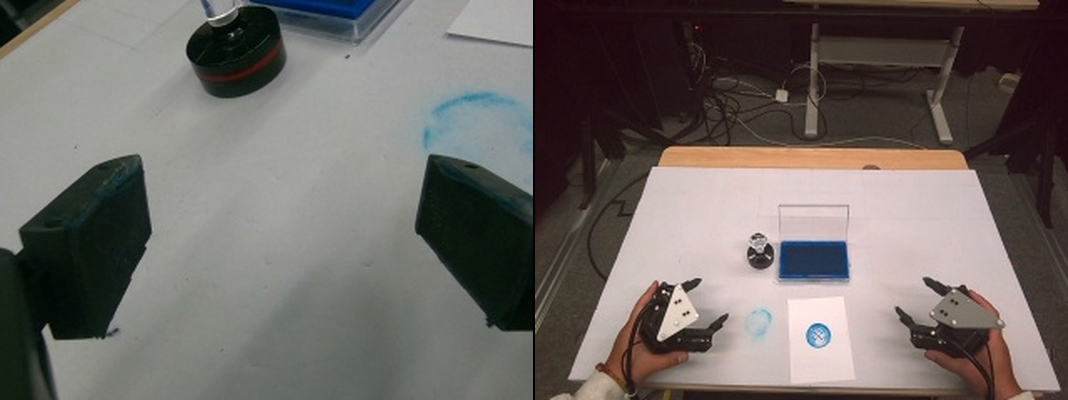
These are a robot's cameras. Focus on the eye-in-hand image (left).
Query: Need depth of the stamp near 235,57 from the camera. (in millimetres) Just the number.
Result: 181
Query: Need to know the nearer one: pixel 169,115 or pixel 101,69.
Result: pixel 169,115
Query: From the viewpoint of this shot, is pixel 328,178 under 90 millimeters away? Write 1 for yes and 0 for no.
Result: 0
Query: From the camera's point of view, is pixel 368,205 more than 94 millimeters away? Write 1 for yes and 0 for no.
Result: 1
